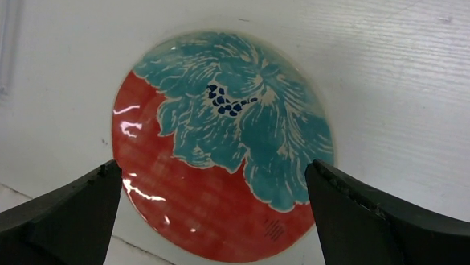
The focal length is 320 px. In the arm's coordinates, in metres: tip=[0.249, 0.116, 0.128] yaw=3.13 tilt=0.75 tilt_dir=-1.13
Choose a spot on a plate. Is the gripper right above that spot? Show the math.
Plate: pixel (221, 126)
Spot straight below the gripper: (272, 119)
Offset right in the image ≈ -0.046 m
Offset up in the image ≈ -0.010 m
Image right, in the arm's axes = (cos(yaw), sin(yaw)) = (cos(3.13), sin(3.13)) = (-1.000, 0.012)
Image up, in the arm's axes = (-sin(yaw), cos(yaw)) = (-0.012, -1.000)
Move = offset right × image right + offset up × image up = -0.046 × (-1.000, 0.012) + (-0.010) × (-0.012, -1.000) = (0.046, 0.009) m
Target = tip + move = (0.249, 0.116) + (0.046, 0.009) = (0.295, 0.125) m
Length of the move = √(0.046² + 0.009²) = 0.047 m
Lined up (within 0.02 m)? 0.047 ≥ 0.02, so no
